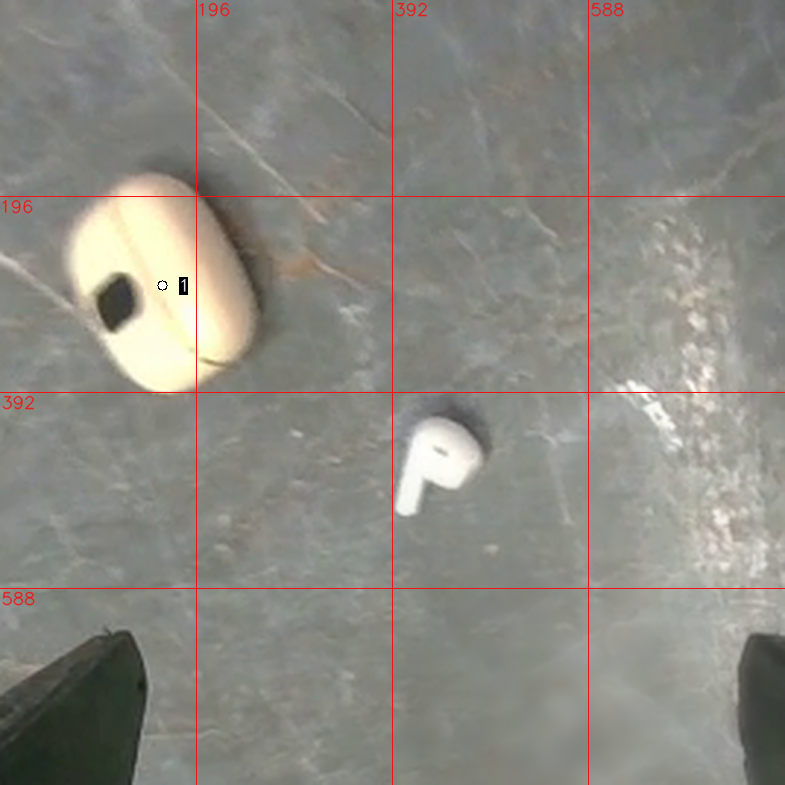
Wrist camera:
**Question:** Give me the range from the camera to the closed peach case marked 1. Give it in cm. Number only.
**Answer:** 28.5

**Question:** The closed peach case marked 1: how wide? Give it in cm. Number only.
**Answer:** 4.4

